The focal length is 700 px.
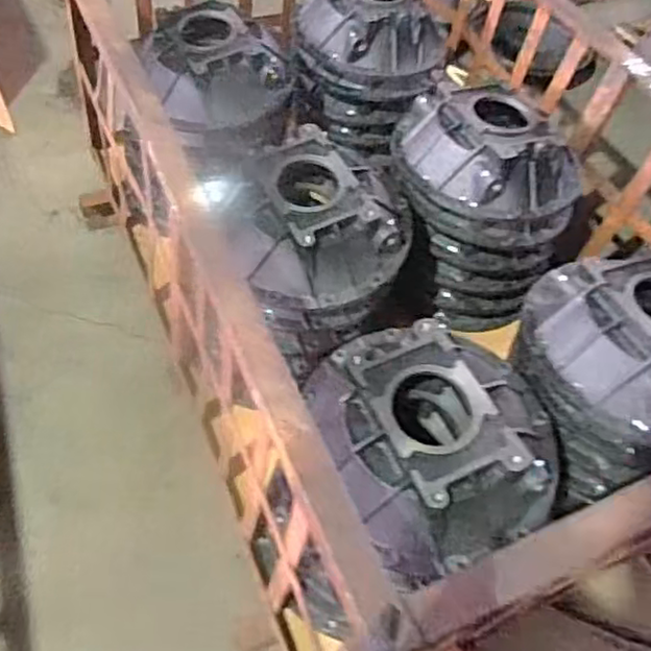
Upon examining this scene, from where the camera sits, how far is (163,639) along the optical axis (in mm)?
1400

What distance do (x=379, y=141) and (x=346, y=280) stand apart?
64.1 centimetres

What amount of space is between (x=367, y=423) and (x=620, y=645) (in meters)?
0.768

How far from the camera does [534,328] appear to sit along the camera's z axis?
125.6cm

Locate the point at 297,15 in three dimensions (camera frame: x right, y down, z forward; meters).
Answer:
(-0.069, -0.776, 1.674)

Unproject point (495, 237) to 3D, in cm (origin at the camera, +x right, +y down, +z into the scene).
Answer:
(33.6, -18.2, 142.0)

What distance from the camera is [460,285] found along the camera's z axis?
1573 mm

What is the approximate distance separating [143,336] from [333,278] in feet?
2.211

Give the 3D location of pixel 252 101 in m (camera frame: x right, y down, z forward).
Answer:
(-0.156, -0.481, 1.447)

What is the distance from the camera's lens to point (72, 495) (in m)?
1.492

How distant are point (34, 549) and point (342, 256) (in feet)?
2.872

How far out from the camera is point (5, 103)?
6.977 ft

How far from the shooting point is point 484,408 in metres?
1.041

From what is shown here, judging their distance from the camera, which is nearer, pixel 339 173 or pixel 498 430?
pixel 498 430

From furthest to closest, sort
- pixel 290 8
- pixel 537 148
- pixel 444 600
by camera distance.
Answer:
pixel 290 8
pixel 537 148
pixel 444 600

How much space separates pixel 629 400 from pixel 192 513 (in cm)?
86.2

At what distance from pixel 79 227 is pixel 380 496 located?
1.264 m

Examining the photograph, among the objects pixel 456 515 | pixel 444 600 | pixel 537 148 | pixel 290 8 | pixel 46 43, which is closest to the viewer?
pixel 444 600

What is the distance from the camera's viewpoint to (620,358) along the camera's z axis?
1139mm

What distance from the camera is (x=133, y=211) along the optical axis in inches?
67.76

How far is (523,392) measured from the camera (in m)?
1.155

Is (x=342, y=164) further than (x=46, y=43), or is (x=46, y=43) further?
(x=46, y=43)

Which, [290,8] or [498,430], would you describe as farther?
[290,8]
